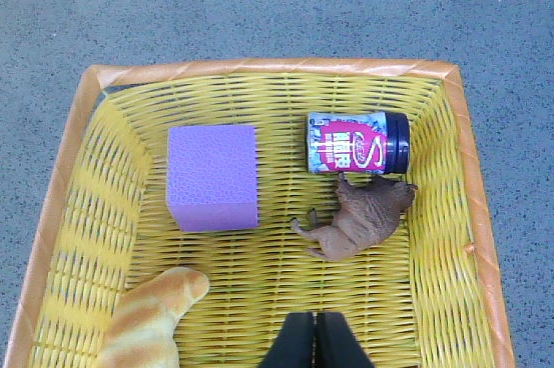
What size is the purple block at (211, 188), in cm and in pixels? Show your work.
Physical size ≈ 7.6 cm
Edges: (210, 126), (212, 229)
Apparent size = √((212 - 210)² + (229 - 126)²) = 103 px
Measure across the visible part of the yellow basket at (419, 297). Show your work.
Physical size ≈ 29.4 cm
Edges: (28, 268), (498, 269)
Apparent size = √((498 - 28)² + (269 - 268)²) = 470 px
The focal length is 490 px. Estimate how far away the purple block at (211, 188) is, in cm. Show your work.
Distance = focal length × physical size / apparent size = 490 × 7.6 / 103 = 36.2 cm
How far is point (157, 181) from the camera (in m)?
0.40
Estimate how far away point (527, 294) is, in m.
0.38
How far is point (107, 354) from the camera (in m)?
0.32
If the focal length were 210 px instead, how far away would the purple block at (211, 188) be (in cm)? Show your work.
Distance = focal length × physical size / apparent size = 210 × 7.6 / 103 = 15.5 cm
